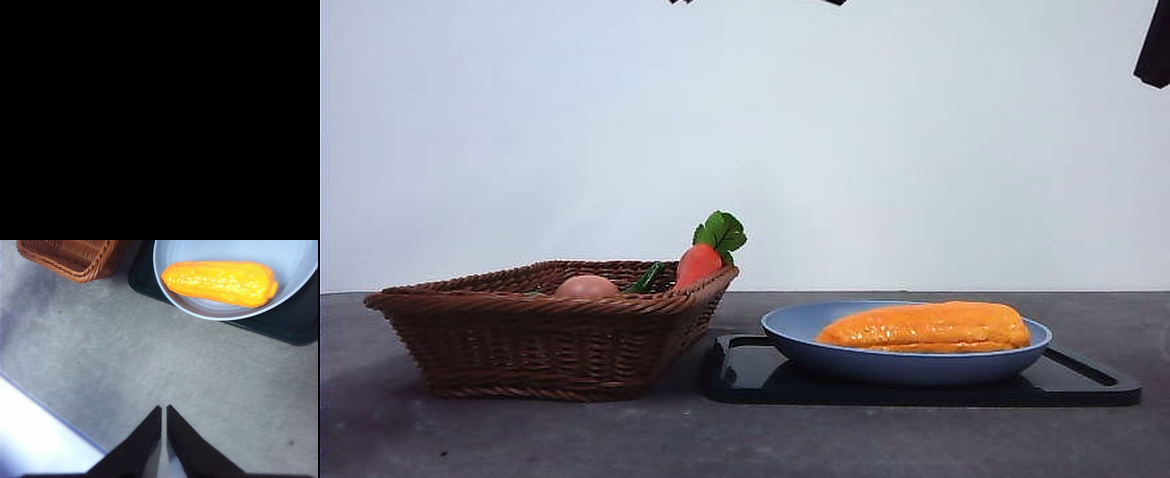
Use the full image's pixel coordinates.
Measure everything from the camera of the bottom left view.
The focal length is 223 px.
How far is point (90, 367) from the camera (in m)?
0.348
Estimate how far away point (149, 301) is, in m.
0.330
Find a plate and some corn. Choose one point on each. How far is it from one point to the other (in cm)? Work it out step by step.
Plate: pixel (164, 269), depth ≈ 30.3 cm
Corn: pixel (218, 283), depth ≈ 25.1 cm
Difference across the image ≈ 7.0 cm
Depth difference = 30.3 - 25.1 = 5.2 cm
Straight-line distance = √(difference across the image² + depth difference²) = √(7.0² + 5.2²) = 8.7 cm
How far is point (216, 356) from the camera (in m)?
0.281
